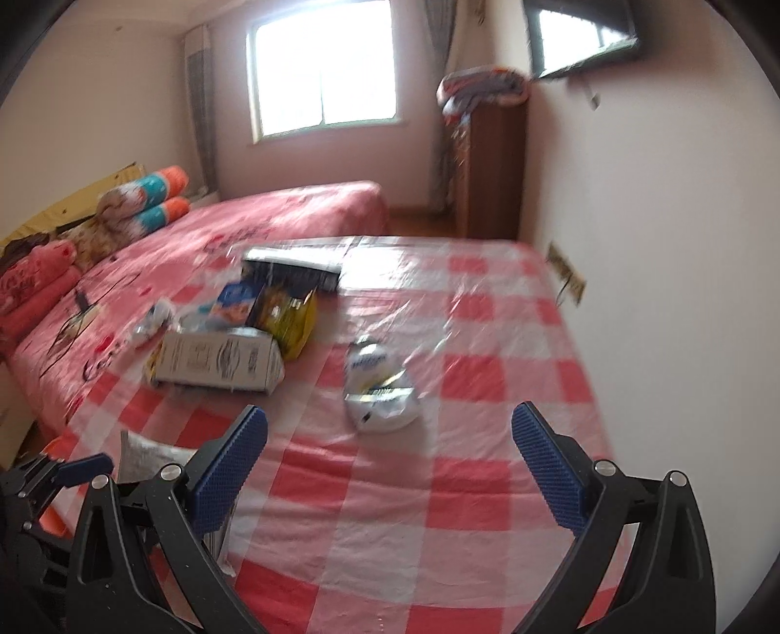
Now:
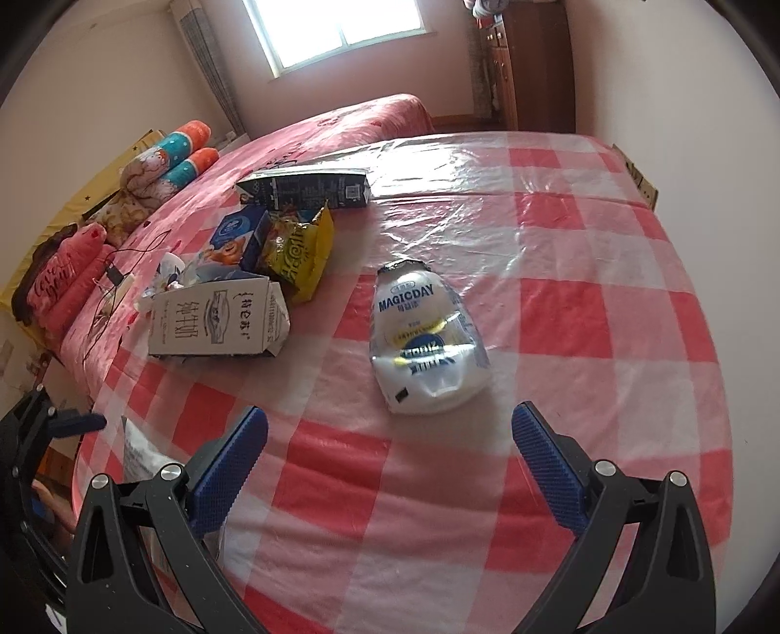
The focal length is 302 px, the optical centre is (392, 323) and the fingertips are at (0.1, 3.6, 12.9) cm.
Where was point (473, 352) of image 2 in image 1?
[411, 395]
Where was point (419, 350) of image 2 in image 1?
[378, 391]
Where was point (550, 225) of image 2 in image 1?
[470, 318]
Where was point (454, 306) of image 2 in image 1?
[400, 368]
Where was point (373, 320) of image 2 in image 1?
[345, 374]
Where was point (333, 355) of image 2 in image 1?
[315, 396]
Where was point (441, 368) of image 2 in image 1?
[391, 403]
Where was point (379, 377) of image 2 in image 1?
[350, 408]
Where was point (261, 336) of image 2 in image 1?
[264, 377]
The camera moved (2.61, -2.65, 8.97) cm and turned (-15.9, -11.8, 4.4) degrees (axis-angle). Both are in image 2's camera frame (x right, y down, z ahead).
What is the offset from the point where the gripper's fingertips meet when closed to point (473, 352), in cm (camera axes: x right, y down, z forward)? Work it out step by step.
In image 1: (411, 395)
Lens distortion: small
Without the rotation = (411, 395) rotated by (15.9, 11.8, -4.4) degrees = (477, 307)
Disparity in y = 307 - 352 = -45 px
Pixels from centre = 307 - 323 = -16 px
Depth = (focal length · move down - pixels from centre · move ahead) / disparity = (302 · (-2.65) - (-16) · 8.97) / (-45) = (-800.3 - (-143.52)) / (-45) = -656.78 / (-45) = 14.6 cm
Right of the camera = (x - centre x) · depth / focal length = (473 - 392) · 14.6 / 302 = 3.9 cm
Down from the camera = (y - centre y) · depth / focal length = (352 - 323) · 14.6 / 302 = 1.4 cm
Offset = (right, down, depth) - fingertips = (3.9, 1.4, 14.6) - (0.1, 3.6, 12.9) = (3.8, -2.2, 1.7) cm
Between the fingers? no
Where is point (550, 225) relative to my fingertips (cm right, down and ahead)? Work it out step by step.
In image 1: (470, 318)
Lens distortion: too large to triangulate
Estimated depth ≈ 20.4 cm
Right of the camera ≈ 12.3 cm
Down from the camera ≈ -7.7 cm
Offset = (right, down, depth) - fingertips = (12.3, -7.7, 20.4) - (0.1, 3.6, 12.9) = (12.2, -11.3, 7.5) cm
Between the fingers? no
